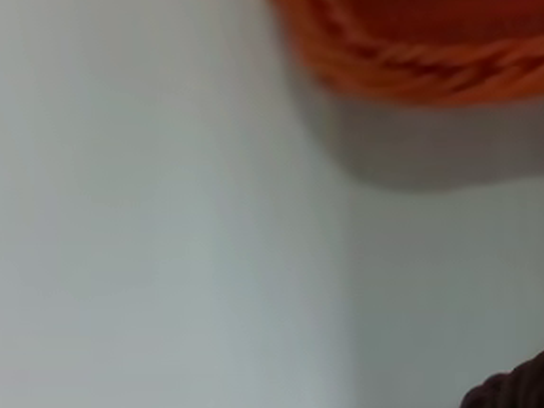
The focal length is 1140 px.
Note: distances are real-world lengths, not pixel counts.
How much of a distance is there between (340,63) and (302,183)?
0.232 ft

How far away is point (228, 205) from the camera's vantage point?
362mm

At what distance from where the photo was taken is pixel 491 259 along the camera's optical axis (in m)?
0.384

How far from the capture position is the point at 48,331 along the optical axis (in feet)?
1.124

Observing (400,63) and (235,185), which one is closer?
(400,63)

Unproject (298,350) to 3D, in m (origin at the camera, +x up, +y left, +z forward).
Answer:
(-0.046, -0.008, 0.362)

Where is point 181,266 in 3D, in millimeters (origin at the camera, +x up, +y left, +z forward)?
(-19, 28, 356)

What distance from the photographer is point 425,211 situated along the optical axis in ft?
1.248

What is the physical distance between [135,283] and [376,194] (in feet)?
0.274

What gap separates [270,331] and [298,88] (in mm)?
79

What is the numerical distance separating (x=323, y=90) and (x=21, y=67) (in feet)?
0.310

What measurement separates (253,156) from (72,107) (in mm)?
57

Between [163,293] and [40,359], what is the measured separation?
0.040 metres

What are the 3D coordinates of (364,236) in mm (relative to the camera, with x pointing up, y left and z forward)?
(-11, -30, 373)

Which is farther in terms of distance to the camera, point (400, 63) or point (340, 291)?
point (340, 291)

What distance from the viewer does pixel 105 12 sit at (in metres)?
0.361

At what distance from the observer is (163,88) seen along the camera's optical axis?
0.362 m

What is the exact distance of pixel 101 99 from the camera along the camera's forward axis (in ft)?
1.170

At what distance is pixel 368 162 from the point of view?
37.7cm

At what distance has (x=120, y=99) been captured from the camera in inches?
14.09
